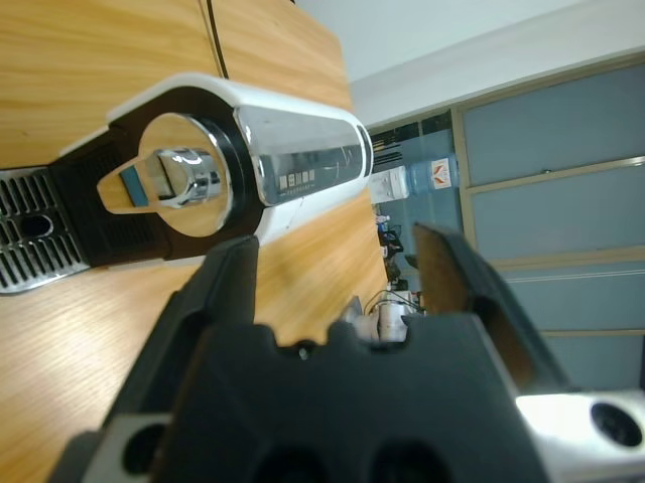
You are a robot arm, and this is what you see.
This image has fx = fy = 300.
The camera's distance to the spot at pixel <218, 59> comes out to 0.43 m.
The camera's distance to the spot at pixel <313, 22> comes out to 0.75 m.
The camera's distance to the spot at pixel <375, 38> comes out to 2.03 m.
